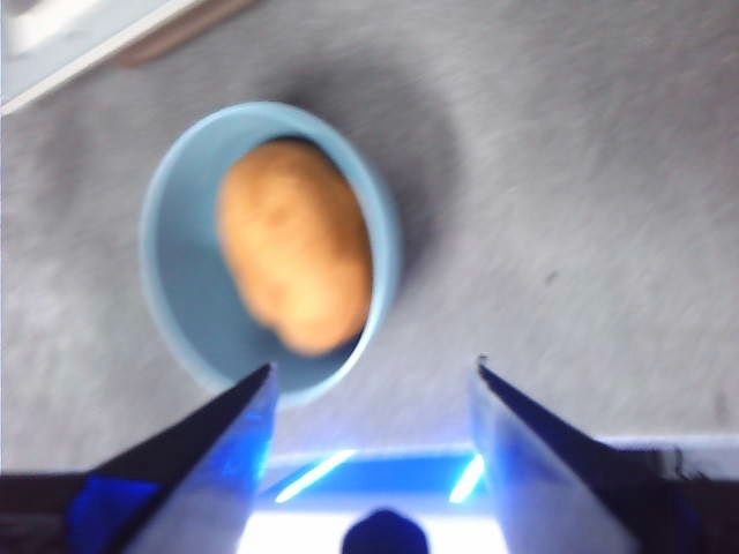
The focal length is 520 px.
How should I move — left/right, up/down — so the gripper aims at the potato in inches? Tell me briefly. Shift it 1.3 in to the left and 0.8 in up.
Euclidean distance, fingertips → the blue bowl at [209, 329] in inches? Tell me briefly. I'd put it at 5.3 in.
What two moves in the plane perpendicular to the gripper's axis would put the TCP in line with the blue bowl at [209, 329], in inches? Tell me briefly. Move 3.1 in to the left and 1.5 in down.
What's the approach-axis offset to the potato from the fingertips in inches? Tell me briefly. Around 3.1 in forward.
